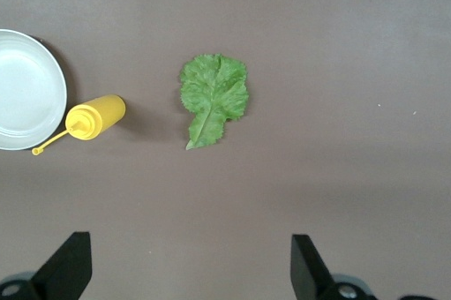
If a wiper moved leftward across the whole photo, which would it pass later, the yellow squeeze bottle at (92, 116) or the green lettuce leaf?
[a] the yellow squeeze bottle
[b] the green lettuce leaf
[a] the yellow squeeze bottle
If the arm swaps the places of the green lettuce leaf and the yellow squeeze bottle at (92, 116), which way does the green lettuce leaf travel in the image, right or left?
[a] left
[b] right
[a] left
